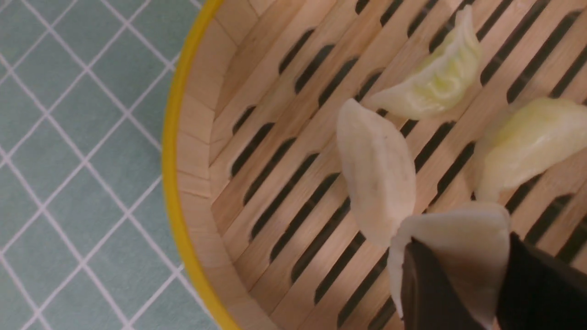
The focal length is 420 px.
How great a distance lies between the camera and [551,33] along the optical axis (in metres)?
0.186

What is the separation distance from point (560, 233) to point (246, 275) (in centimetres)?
13.8

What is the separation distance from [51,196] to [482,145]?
25.9 cm

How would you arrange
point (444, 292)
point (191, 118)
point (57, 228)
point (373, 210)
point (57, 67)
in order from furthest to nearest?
point (57, 67)
point (57, 228)
point (191, 118)
point (373, 210)
point (444, 292)

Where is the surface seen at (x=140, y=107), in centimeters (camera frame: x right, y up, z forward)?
(-10.4, 4.2, 26.9)

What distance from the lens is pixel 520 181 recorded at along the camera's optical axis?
163mm

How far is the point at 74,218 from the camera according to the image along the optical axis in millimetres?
265

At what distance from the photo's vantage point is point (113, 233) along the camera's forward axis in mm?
256

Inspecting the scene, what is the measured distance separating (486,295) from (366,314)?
0.297 ft

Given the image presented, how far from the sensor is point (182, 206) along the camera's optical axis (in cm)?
17.6

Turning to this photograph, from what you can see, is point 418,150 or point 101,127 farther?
point 101,127

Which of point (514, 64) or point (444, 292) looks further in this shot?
point (514, 64)

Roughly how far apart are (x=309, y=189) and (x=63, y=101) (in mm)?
195

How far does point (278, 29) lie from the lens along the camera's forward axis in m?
0.219

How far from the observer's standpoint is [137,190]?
0.846 feet

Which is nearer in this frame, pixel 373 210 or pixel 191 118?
pixel 373 210

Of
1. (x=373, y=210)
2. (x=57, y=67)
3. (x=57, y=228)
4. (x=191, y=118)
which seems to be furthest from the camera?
(x=57, y=67)

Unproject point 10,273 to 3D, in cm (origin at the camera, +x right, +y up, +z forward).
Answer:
(-18.8, -6.5, 26.8)

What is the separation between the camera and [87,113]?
0.914 feet

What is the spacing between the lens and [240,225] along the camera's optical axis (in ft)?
0.676

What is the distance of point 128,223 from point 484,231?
217 mm

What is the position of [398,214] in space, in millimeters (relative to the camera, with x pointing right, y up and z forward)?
(39, -17, 170)

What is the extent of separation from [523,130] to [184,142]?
5.56 inches
